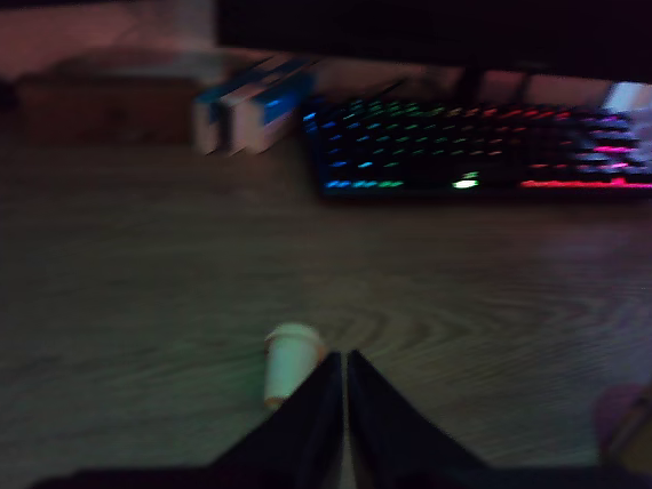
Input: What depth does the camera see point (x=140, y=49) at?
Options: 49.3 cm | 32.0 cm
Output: 49.3 cm
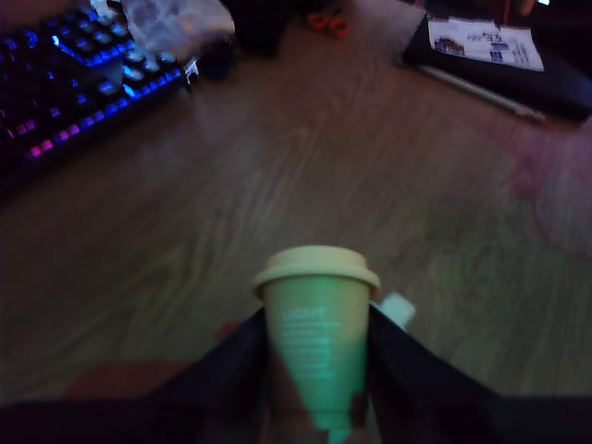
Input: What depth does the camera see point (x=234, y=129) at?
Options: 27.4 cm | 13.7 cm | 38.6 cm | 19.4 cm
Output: 38.6 cm
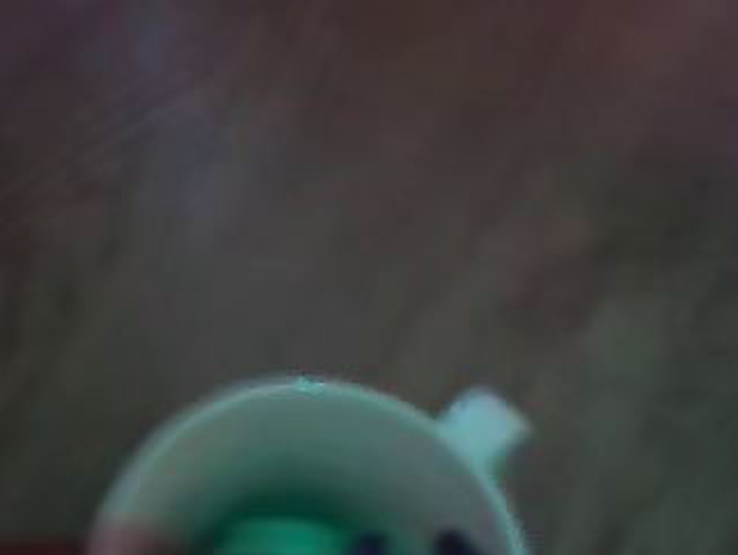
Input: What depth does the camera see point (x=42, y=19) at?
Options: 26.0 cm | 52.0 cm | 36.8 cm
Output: 36.8 cm
